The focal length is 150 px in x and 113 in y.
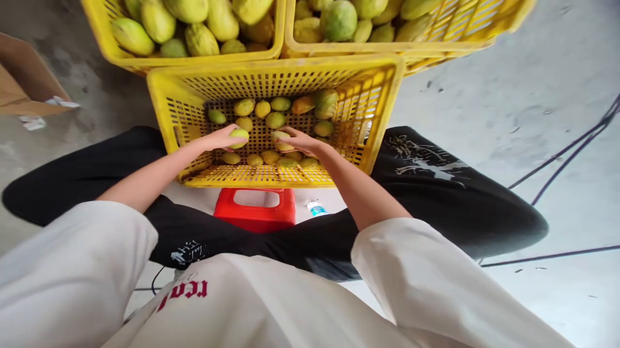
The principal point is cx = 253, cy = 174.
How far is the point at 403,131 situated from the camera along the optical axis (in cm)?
37.6

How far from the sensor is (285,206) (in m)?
0.479

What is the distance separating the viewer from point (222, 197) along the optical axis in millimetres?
524

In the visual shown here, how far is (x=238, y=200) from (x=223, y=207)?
0.257 m

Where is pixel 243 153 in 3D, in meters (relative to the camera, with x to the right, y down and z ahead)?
(-0.041, -0.110, 0.606)

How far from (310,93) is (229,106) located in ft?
0.894

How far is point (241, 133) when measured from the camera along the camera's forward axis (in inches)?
15.27

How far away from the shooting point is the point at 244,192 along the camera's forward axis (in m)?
0.706

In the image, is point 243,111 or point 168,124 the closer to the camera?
point 168,124

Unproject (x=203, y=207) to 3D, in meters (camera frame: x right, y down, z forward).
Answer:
(-0.248, 0.218, 0.739)

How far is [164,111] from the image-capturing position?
34.6 centimetres

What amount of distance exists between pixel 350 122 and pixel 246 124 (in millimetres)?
306

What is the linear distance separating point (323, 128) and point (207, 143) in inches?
15.54

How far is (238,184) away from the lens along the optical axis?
412 mm

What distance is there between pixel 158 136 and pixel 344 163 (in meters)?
0.433

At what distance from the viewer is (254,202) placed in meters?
0.709

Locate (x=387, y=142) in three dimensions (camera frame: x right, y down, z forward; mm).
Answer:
(348, -111, 392)

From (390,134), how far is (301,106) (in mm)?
267

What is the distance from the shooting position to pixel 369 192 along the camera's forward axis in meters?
0.207
